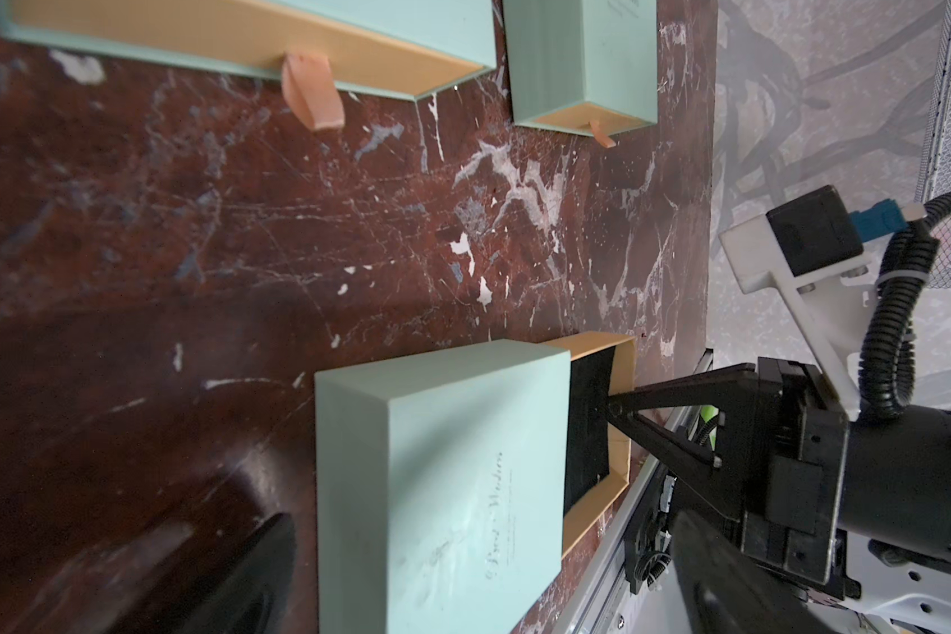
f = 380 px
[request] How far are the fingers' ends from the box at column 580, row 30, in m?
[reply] 0.16 m.
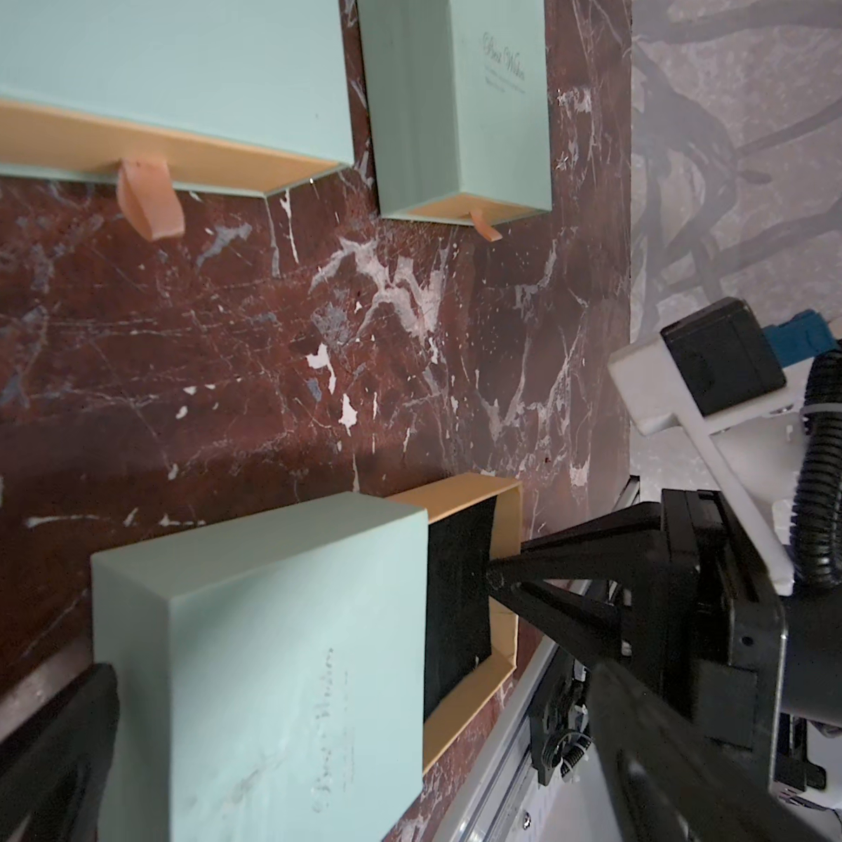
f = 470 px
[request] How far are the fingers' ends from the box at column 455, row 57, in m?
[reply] 0.17 m.
